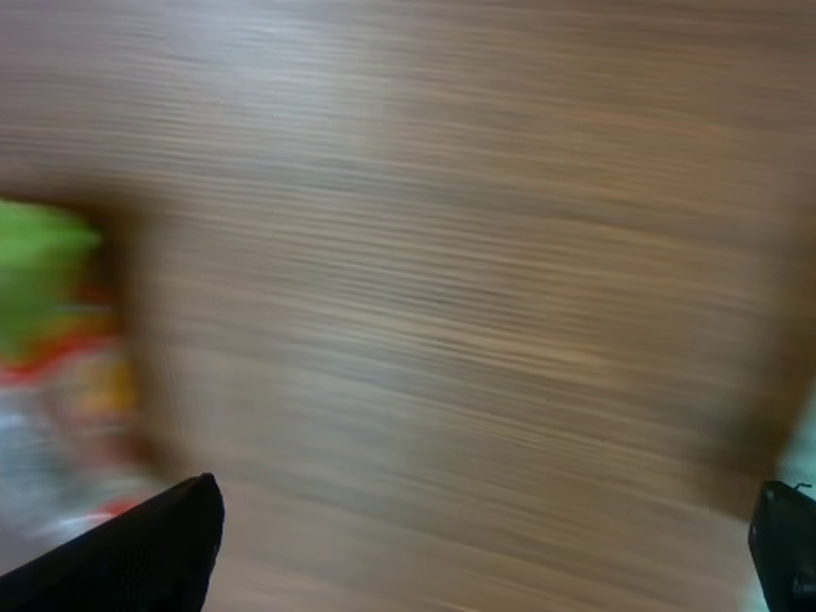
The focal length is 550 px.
Aligning the TCP with the green packet seen at (21, 245) requires a shift to the left.
To be level with the green packet seen at (21, 245), the gripper must still advance 10.4 cm.
In the gripper's camera frame, the direction toward the green packet seen at (21, 245) is up.
